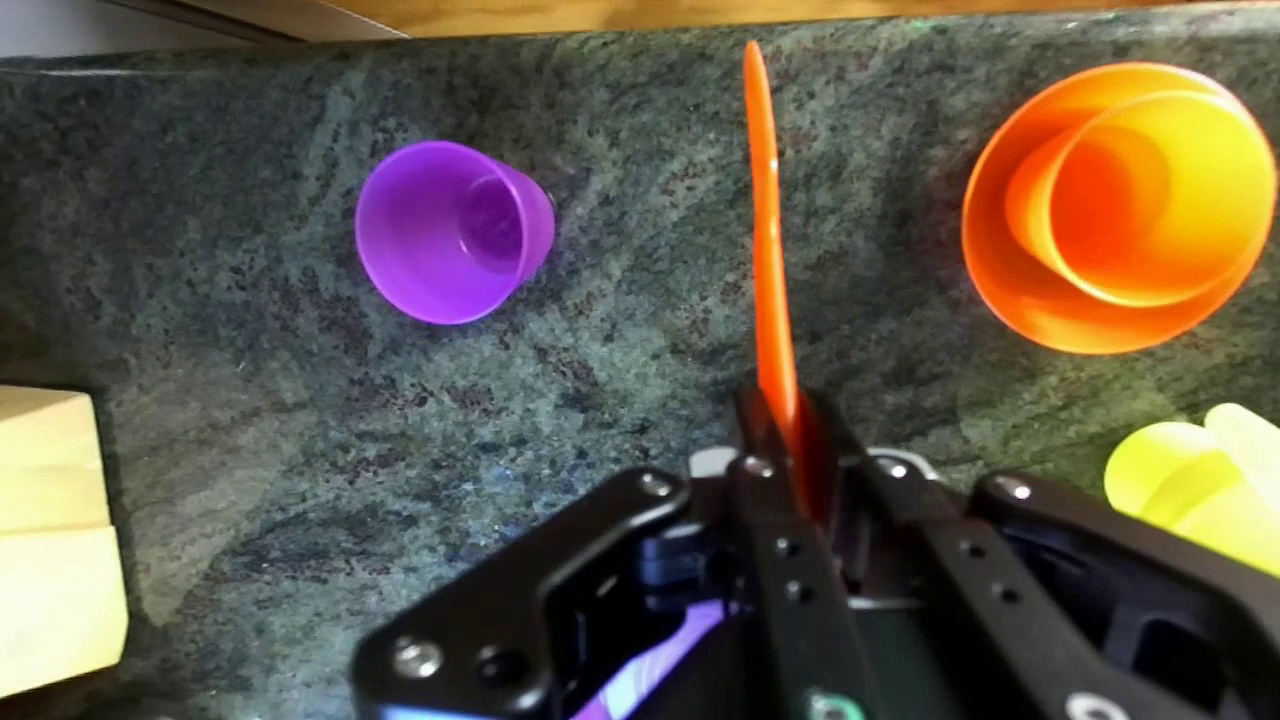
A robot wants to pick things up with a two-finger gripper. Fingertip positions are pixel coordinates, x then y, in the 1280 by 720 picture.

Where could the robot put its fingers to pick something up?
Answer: [[446, 130], [487, 325]]

